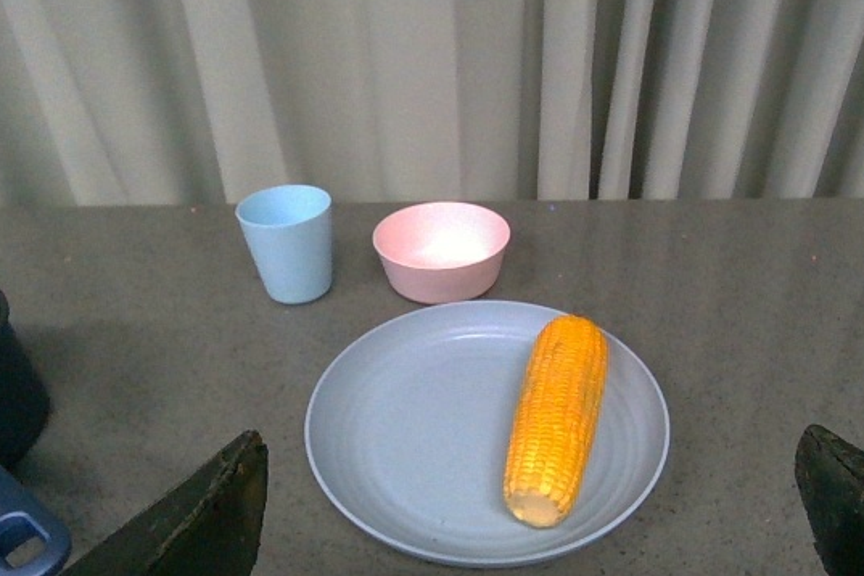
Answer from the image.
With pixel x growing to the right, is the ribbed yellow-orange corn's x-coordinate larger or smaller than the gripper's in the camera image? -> larger
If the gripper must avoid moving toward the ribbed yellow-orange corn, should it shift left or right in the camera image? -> left
